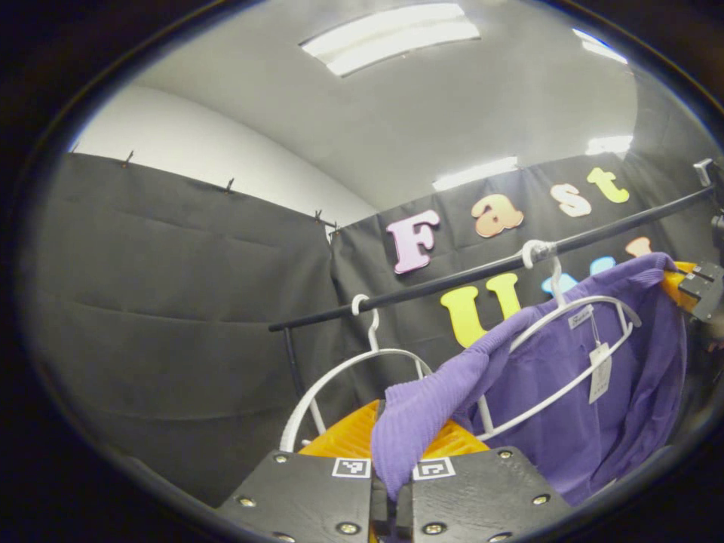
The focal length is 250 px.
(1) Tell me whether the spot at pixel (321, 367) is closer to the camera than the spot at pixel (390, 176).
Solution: yes
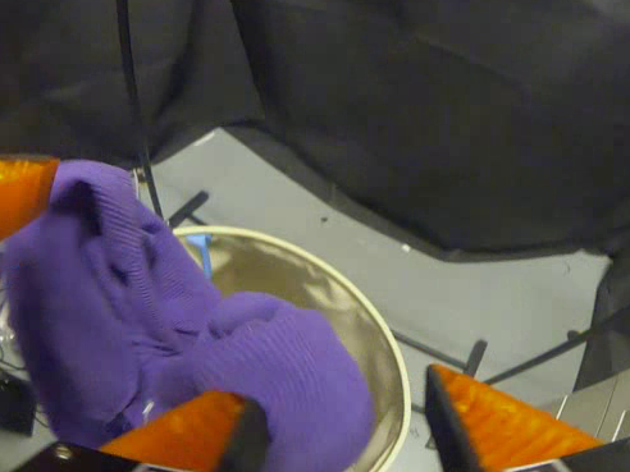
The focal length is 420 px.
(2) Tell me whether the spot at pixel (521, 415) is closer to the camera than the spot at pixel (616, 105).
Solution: yes
